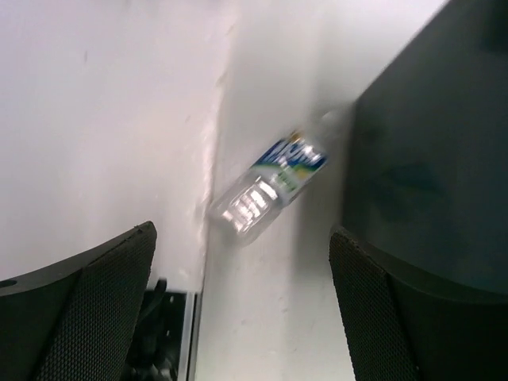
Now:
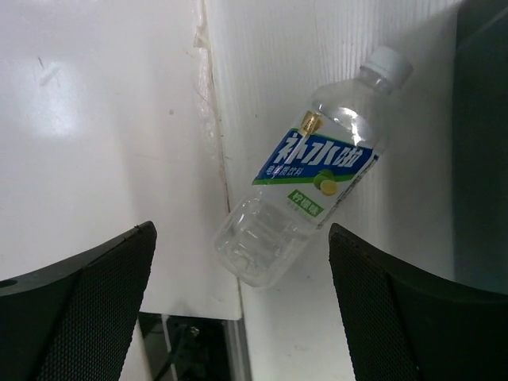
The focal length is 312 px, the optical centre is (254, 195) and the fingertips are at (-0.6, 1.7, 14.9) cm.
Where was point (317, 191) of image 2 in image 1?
[294, 175]
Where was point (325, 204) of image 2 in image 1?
[297, 184]
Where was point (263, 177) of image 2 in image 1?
[261, 162]
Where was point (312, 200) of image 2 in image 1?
[290, 180]
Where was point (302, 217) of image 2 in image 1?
[283, 189]
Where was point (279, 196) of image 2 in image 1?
[271, 174]
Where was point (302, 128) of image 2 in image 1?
[289, 138]
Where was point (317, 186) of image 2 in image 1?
[294, 172]
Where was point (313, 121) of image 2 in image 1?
[296, 136]
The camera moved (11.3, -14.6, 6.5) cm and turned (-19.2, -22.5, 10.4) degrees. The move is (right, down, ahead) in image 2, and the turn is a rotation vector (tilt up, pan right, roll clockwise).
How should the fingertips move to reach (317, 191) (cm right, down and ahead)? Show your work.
Same point in image 1: (294, 175)
Lens distortion: small
Without the rotation = (294, 175) rotated by (19.2, 22.5, -10.4) degrees = (428, 29)
Shift in y = 29 - 191 = -162 px
Pixels from centre = 29 - 195 = -166 px
Depth = (focal length × move down - pixels from centre × move ahead) / shift = (312 × (-14.6) - (-166) × 6.5) / (-162) = (-4555.2 - (-1079)) / (-162) = -3476.2 / (-162) = 21.5 cm
Right of the camera = (x - centre x) × depth / focal length = (317 - 254) × 21.5 / 312 = 4.3 cm
Down from the camera = (y - centre y) × depth / focal length = (191 - 195) × 21.5 / 312 = -0.3 cm
Offset = (right, down, depth) - fingertips = (4.3, -0.3, 21.5) - (-0.6, 1.7, 14.9) = (4.9, -2.0, 6.6) cm
Between the fingers? no
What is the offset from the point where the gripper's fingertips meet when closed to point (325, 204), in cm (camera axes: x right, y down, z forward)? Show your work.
Same point in image 1: (297, 184)
Lens distortion: small
Without the rotation = (297, 184) rotated by (19.2, 22.5, -10.4) degrees = (433, 39)
Shift in y = 39 - 204 = -165 px
Pixels from centre = 39 - 195 = -156 px
Depth = (focal length × move down - pixels from centre × move ahead) / shift = (312 × (-14.6) - (-156) × 6.5) / (-165) = (-4555.2 - (-1014)) / (-165) = -3541.2 / (-165) = 21.5 cm
Right of the camera = (x - centre x) × depth / focal length = (325 - 254) × 21.5 / 312 = 4.9 cm
Down from the camera = (y - centre y) × depth / focal length = (204 - 195) × 21.5 / 312 = 0.6 cm
Offset = (right, down, depth) - fingertips = (4.9, 0.6, 21.5) - (-0.6, 1.7, 14.9) = (5.5, -1.1, 6.6) cm
Between the fingers? no
